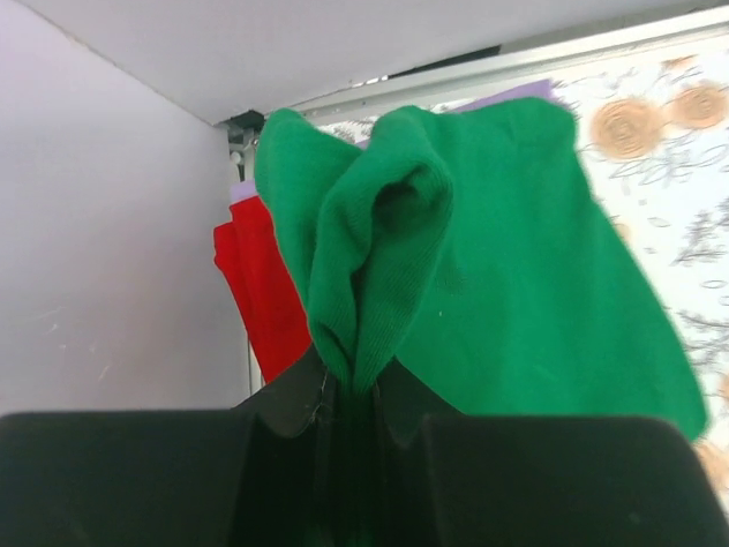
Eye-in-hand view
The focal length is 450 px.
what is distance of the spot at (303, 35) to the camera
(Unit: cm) around 28.1 centimeters
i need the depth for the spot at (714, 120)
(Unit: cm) around 26.7 centimeters
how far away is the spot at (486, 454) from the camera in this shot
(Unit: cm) around 3.1 centimeters
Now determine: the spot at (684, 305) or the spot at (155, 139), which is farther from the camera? the spot at (155, 139)
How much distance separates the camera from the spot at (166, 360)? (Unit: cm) around 29.1 centimeters
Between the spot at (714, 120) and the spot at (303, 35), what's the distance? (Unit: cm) around 25.1 centimeters
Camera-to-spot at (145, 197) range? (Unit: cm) around 29.1 centimeters
